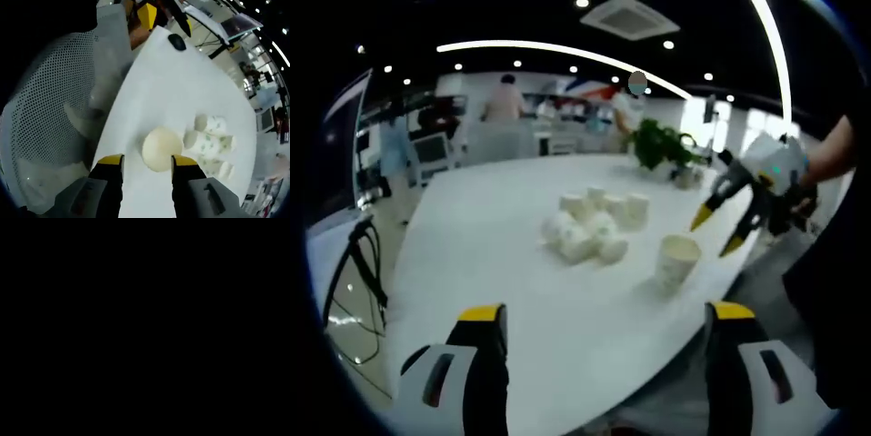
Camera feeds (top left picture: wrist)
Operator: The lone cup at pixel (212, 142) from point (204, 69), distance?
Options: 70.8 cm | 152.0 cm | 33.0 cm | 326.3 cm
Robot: 33.0 cm
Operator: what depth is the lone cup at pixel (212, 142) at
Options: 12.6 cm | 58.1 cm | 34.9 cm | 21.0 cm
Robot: 21.0 cm
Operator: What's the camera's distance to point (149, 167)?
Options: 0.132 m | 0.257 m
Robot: 0.132 m
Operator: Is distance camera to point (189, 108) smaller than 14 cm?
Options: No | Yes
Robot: No
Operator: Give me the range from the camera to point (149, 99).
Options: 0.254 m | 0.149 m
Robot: 0.254 m
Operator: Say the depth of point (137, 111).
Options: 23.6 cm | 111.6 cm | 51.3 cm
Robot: 23.6 cm
